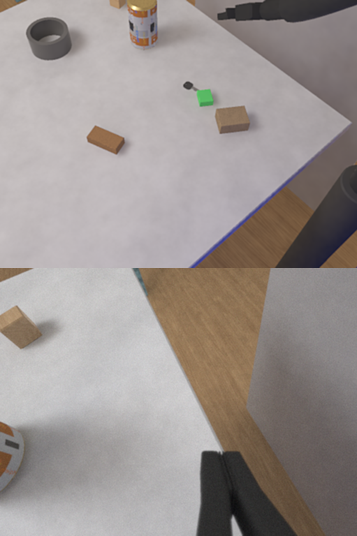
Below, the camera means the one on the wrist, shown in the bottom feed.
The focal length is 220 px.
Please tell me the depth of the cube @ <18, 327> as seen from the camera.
24.0 cm
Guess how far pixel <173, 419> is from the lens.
17.7 cm
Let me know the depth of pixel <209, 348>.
138.8 cm
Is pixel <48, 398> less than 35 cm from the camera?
Yes
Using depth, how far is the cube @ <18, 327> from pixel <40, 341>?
2.4 cm
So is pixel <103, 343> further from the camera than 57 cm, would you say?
No
